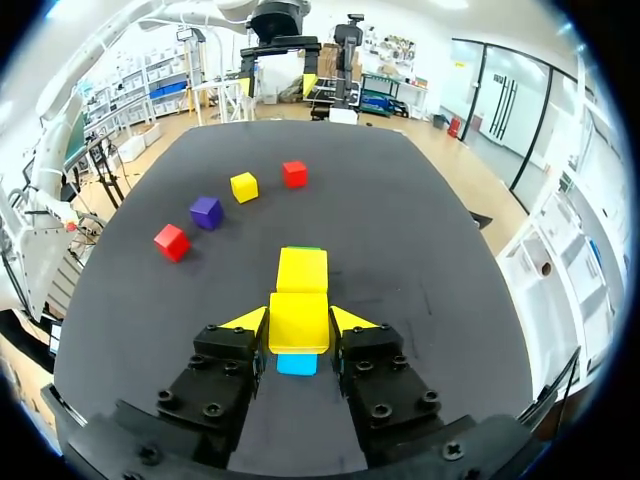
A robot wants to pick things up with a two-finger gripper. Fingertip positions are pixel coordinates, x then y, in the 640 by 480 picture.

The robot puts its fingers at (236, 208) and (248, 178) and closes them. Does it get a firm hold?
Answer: Yes

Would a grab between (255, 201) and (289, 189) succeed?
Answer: No

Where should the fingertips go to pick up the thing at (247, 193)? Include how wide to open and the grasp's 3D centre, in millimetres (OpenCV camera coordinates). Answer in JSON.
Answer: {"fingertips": [[228, 198], [261, 186]], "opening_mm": 54, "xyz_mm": [-92, -62, 306]}

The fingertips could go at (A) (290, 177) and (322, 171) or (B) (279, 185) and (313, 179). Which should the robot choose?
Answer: B

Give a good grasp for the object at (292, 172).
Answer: [[278, 180], [309, 175]]

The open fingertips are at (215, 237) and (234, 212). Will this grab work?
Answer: No

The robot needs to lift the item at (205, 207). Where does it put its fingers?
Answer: [[187, 215], [230, 218]]

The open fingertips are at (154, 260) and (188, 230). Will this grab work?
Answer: Yes

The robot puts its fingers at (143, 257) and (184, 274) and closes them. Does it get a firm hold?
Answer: No

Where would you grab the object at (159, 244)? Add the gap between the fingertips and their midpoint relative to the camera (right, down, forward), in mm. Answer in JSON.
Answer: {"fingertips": [[155, 260], [197, 241]], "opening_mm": 62, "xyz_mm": [-161, 23, 225]}

